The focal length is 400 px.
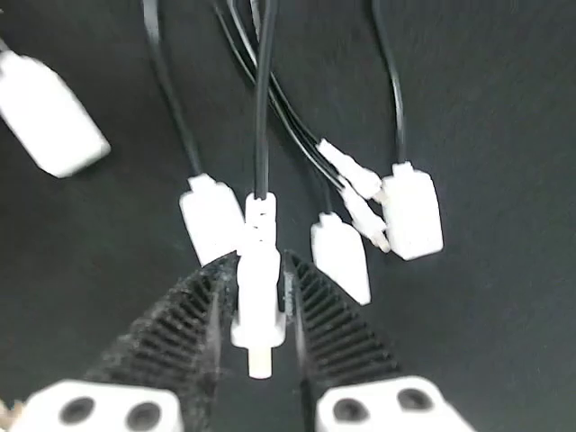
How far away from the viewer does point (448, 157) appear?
0.907ft

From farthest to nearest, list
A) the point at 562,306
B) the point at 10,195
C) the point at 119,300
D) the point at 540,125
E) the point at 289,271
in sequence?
the point at 562,306 → the point at 540,125 → the point at 119,300 → the point at 10,195 → the point at 289,271

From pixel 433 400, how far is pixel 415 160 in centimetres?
21.6

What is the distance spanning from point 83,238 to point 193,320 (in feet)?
0.557

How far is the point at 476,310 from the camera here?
0.315 m

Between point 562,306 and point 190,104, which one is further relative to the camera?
point 562,306

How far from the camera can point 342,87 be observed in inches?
9.75

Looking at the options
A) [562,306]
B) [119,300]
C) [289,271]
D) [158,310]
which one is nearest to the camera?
[158,310]

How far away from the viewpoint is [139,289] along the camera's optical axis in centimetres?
25.2

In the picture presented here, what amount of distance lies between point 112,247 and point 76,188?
1.54 inches

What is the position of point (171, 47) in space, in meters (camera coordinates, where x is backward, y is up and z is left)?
(-0.220, 0.091, 0.068)

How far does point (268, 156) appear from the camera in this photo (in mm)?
250

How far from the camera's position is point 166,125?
0.758 ft

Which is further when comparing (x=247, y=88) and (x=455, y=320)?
(x=455, y=320)

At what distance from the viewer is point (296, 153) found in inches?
9.97

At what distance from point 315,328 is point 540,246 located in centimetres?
28.0

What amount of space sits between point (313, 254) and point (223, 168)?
0.080m

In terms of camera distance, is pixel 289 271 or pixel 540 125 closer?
pixel 289 271

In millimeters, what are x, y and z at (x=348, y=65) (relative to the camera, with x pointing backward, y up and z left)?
(-244, 91, -30)

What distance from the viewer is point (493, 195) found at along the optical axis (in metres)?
0.292

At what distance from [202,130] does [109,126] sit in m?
0.050

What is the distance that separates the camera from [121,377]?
0.082m

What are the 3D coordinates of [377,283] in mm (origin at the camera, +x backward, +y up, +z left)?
(-290, -48, -57)
